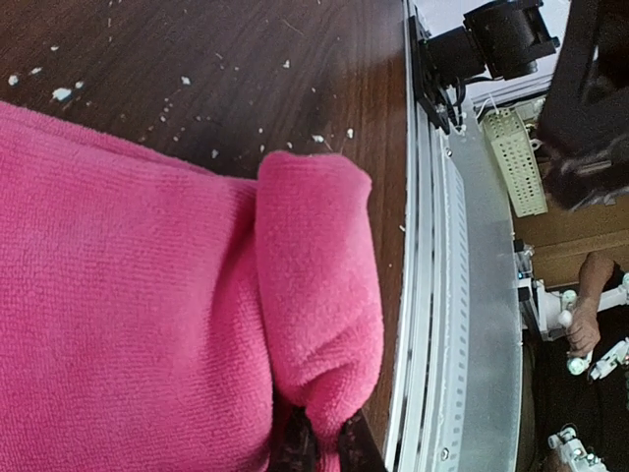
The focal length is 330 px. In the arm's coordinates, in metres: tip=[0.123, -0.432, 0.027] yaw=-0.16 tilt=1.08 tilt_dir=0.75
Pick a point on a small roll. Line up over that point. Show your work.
Small roll: at (319, 285)
Where the gripper would land: (281, 409)
Offset right in the image ≈ -0.019 m (measured parallel to the ground, though from here the point appears right of the landing spot)
Offset up in the image ≈ 0.036 m
Image right, in the arm's axes = (cos(yaw), sin(yaw)) = (cos(-0.16), sin(-0.16)) = (0.987, -0.159)
Image up, in the arm's axes = (-sin(yaw), cos(yaw)) = (0.159, 0.987)
Move = offset right * image right + offset up * image up = -0.019 * (0.987, -0.159) + 0.036 * (0.159, 0.987) = (-0.013, 0.039) m
New position = tip + move = (0.123, -0.432) + (-0.013, 0.039) = (0.110, -0.393) m
Length of the move = sqrt((-0.013)^2 + 0.039^2) = 0.041 m
Lined up before moving (within 0.02 m)? 0.041 >= 0.02, so no
